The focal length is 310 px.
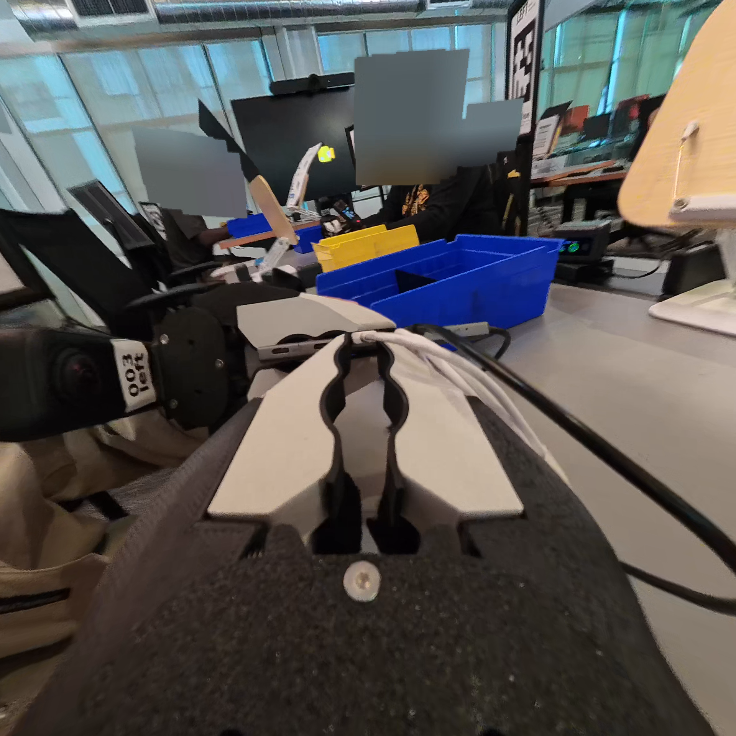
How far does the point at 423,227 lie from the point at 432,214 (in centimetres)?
5.4

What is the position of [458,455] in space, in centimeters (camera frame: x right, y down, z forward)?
(2.2, 2.2, 7.6)

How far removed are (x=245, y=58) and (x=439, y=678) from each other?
5.855m

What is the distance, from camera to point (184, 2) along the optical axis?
3.073 meters

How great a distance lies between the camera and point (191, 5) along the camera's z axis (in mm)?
3101

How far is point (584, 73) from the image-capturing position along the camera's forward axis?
4.931 meters

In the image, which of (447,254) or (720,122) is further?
(447,254)

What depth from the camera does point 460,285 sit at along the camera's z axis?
1.164 feet

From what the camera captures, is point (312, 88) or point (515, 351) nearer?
point (515, 351)

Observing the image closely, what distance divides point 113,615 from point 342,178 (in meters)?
4.151

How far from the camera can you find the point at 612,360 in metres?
0.329

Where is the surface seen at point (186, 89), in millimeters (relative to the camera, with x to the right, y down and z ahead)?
(-2287, -3522, 3899)

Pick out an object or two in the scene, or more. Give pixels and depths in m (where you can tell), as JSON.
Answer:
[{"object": "white stand", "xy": [697, 314], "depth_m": 0.366}, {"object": "yellow bin", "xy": [366, 247], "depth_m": 0.921}, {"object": "black cable", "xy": [597, 450]}, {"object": "white cable", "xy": [458, 370]}, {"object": "wooden board", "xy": [677, 139], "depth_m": 0.329}, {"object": "blue bin", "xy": [458, 286], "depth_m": 0.354}]

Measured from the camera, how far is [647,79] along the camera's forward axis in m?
4.768

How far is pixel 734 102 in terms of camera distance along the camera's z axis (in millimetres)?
295

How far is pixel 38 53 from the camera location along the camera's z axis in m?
3.306

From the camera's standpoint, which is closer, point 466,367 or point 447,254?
point 466,367

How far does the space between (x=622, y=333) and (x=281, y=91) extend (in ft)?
13.083
